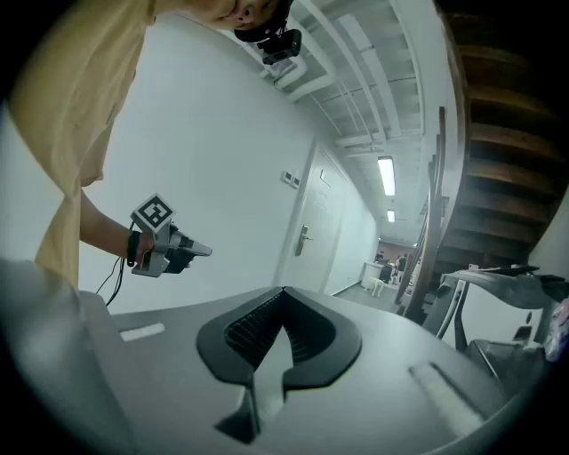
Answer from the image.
<question>Depth comparison between the point at <227, 247> and the point at <374, 179>: which is farther?</question>
<answer>point at <374, 179></answer>
<question>2 m: is the point at <223, 140> farther than that from the camera?</question>
<answer>No</answer>
<question>Which sits in front relative to the camera, the point at <352, 188> or the point at <388, 231>?</question>
<answer>point at <352, 188></answer>
<question>the point at <382, 283> or the point at <248, 188> nearer to camera</question>
<answer>point at <248, 188></answer>
